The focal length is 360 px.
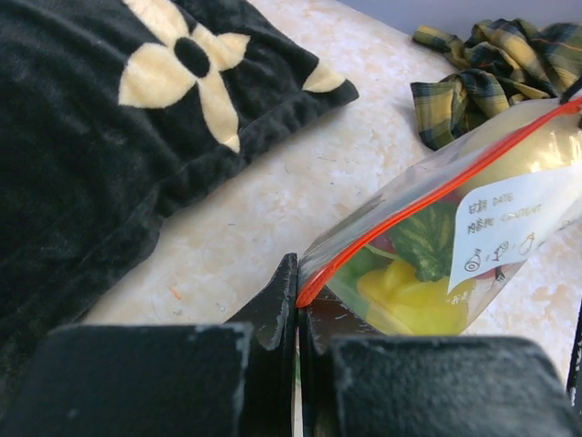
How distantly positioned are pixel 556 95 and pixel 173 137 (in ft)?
1.62

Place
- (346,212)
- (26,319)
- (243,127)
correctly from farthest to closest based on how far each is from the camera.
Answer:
(346,212), (243,127), (26,319)

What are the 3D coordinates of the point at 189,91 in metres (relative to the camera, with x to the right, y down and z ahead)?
(-0.083, -0.104, 0.293)

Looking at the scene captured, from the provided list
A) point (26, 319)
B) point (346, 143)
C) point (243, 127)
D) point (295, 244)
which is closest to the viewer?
point (26, 319)

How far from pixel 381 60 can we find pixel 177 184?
0.45 metres

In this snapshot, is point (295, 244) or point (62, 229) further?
point (295, 244)

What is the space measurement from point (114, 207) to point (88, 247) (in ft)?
0.11

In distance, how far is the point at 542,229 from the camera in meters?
0.19

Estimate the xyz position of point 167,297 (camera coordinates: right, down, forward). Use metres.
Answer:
(-0.114, 0.074, 0.333)

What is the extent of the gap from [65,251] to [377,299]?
0.20 metres

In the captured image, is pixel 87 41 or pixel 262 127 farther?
pixel 262 127

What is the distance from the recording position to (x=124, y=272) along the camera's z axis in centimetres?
28.8

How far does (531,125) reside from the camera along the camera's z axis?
0.512ft

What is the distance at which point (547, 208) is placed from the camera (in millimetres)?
185

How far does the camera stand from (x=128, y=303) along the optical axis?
0.33 meters

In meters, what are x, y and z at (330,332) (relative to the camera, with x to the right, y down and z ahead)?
(0.008, 0.024, 0.075)

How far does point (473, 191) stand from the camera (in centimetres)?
17.5

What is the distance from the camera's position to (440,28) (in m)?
0.67

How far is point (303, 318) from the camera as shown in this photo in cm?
8.8

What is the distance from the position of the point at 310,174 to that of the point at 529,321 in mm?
286

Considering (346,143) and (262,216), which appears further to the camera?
(346,143)

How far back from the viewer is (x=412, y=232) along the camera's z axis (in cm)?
18.9

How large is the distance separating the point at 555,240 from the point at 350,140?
28.5cm
